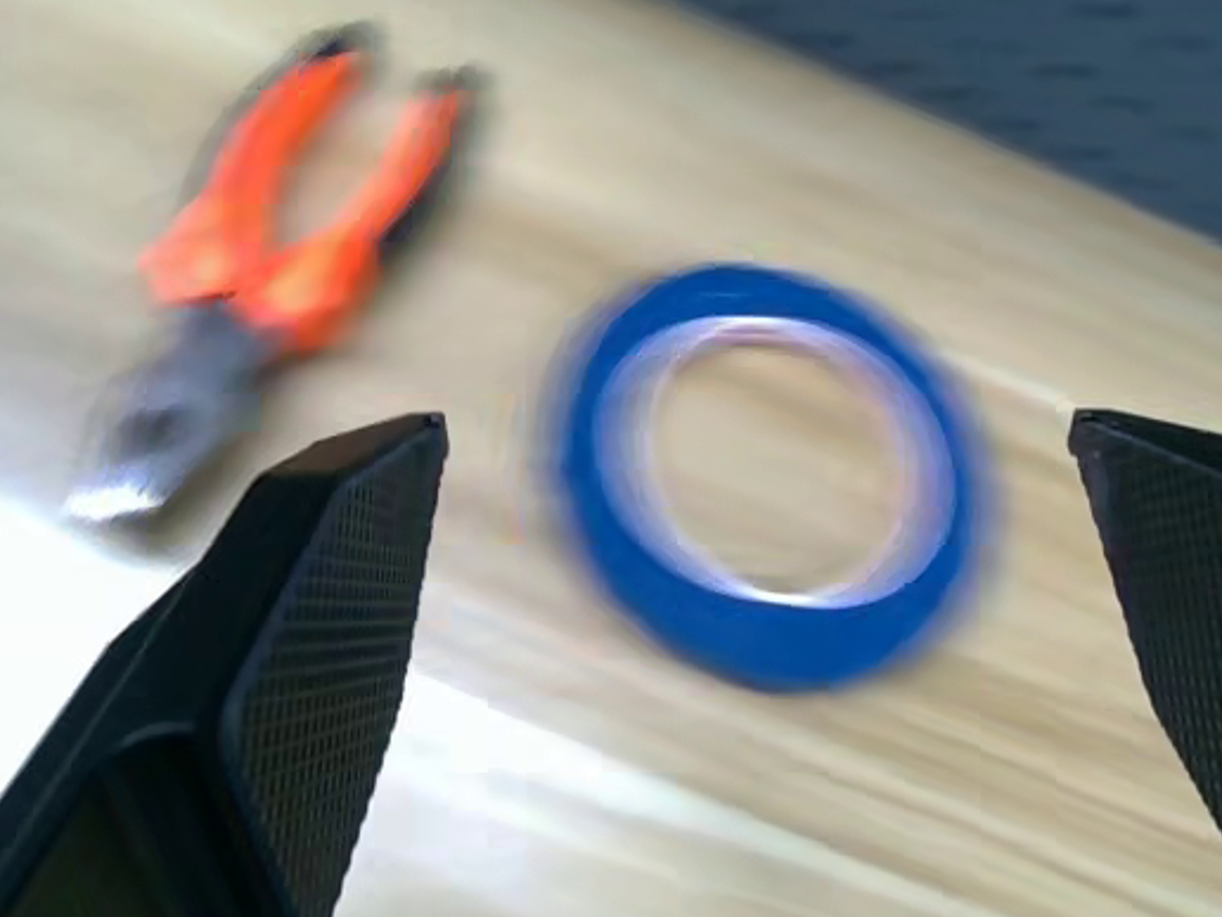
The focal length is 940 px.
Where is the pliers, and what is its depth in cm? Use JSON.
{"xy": [259, 302], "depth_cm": 21.5}
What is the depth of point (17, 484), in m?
0.186
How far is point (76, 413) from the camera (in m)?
0.195
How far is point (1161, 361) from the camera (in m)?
0.303
